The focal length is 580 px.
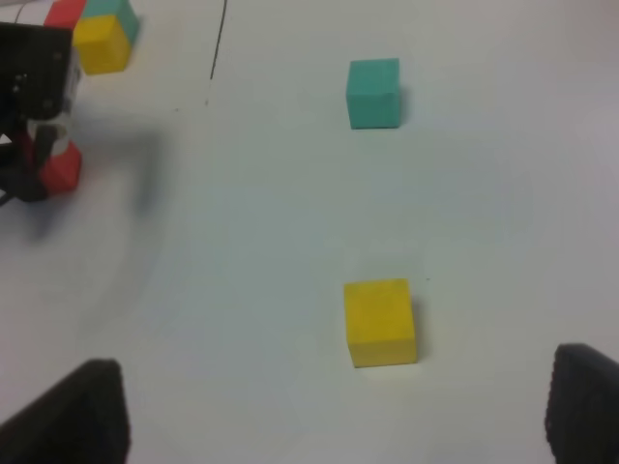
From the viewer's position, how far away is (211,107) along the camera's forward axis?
0.55 m

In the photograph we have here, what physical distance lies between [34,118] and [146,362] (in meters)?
0.18

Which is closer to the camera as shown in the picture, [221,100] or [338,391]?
[338,391]

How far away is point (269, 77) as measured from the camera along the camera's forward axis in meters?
0.57

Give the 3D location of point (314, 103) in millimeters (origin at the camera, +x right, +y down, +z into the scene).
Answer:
(7, -120, 532)

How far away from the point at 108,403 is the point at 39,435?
22mm

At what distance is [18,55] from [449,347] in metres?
0.33

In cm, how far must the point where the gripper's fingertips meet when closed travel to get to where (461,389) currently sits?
26.1

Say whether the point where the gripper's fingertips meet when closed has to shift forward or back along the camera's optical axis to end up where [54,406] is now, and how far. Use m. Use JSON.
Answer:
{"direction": "back", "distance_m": 0.024}

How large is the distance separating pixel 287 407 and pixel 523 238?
0.20 meters

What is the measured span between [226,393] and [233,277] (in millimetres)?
89

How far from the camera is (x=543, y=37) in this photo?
1.756ft

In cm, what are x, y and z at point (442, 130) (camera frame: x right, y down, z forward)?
(11.3, -8.7, 48.7)

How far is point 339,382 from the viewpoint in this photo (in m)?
0.37

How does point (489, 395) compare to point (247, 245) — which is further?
point (247, 245)

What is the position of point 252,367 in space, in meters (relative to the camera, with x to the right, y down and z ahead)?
(-0.036, 0.088, 0.388)

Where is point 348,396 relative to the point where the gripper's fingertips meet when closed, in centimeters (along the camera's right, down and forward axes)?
(2.1, 7.0, 24.6)

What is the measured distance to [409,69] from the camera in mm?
539

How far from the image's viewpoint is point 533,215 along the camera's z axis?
0.42 meters

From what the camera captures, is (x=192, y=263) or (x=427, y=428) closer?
(x=427, y=428)

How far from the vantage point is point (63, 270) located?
0.46 metres

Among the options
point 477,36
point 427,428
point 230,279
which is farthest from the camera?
point 477,36

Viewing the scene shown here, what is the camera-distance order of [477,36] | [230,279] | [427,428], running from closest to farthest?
[427,428], [230,279], [477,36]

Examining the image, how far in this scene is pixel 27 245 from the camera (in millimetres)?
485

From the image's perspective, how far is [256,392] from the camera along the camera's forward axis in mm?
377

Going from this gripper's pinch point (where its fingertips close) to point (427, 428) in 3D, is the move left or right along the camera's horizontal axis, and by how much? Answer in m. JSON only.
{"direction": "right", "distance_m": 0.067}

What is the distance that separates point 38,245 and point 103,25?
24.2cm
